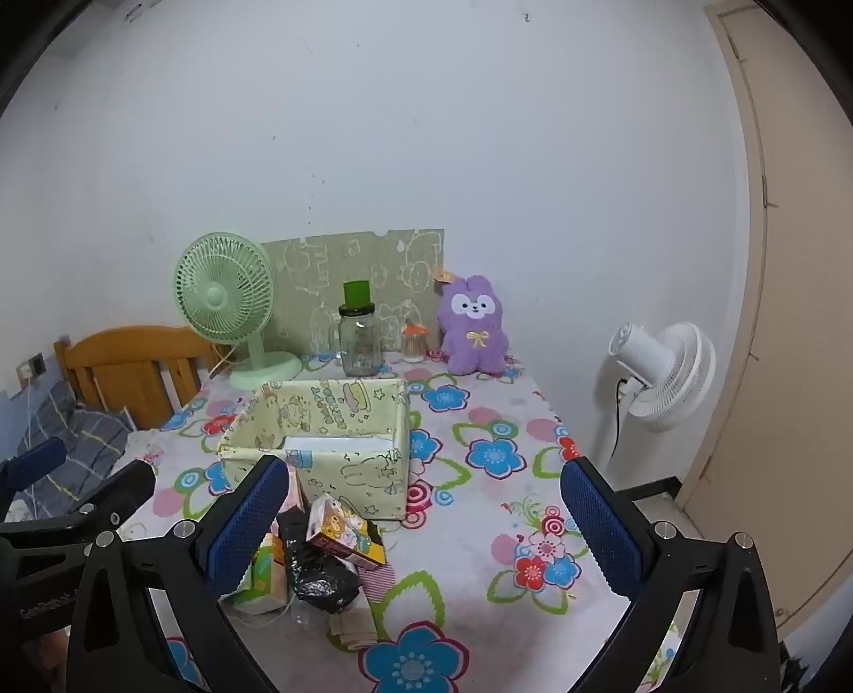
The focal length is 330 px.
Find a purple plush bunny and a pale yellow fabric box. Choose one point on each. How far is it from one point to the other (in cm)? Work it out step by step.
Purple plush bunny: at (475, 343), depth ≈ 64.1 cm
Pale yellow fabric box: at (371, 482), depth ≈ 29.8 cm
Offset across the image ≈ 21.7 cm
Depth offset = 64.1 - 29.8 = 34.3 cm
Total distance = √(offset across the image² + depth offset²) = √(21.7² + 34.3²) = 40.6 cm
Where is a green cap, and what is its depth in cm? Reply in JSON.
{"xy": [356, 292], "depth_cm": 60.7}
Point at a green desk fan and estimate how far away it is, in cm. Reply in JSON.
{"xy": [223, 275], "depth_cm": 48.1}
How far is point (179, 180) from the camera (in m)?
0.578
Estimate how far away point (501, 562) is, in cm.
27.2
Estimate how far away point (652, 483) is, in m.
1.095
